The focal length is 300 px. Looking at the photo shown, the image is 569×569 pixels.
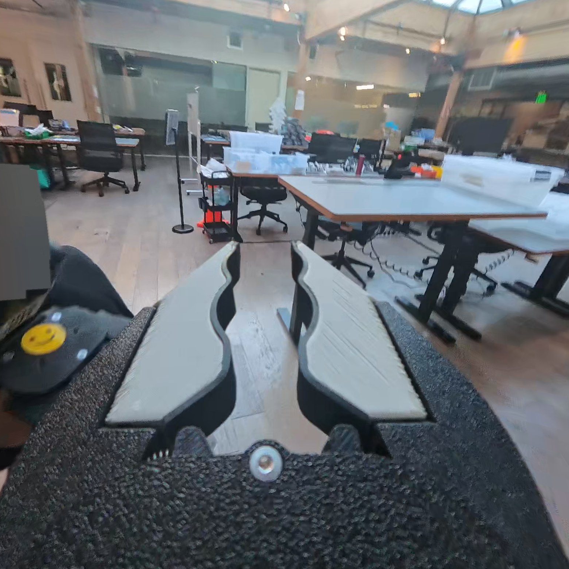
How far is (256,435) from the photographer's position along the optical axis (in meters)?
1.35

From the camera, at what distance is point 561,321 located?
2.51 meters

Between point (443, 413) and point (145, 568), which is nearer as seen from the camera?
point (145, 568)

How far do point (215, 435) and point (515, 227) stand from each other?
7.358ft

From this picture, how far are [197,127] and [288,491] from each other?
16.481 feet

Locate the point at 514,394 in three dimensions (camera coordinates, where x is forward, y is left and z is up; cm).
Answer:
(175.1, -127.2, -60.2)

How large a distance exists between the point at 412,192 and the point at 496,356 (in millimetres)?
1229

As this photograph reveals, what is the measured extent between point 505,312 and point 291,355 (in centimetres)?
191.2

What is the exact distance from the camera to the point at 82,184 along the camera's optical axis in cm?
464.0

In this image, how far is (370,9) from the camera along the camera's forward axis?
4.64 m

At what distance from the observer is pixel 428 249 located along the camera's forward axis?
359.2cm

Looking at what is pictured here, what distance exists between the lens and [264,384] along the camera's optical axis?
1593 millimetres

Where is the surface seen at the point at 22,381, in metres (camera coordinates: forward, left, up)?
(0.178, 0.165, -0.060)

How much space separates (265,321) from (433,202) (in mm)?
1232

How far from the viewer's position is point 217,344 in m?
0.08

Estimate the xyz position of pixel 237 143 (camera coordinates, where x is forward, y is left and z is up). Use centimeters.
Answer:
(316.2, 52.9, 156.1)

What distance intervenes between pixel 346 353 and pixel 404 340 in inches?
0.70

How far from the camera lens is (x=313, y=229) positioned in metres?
1.56

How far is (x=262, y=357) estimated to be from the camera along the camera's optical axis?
69.40 inches

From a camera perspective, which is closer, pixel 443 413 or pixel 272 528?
pixel 272 528
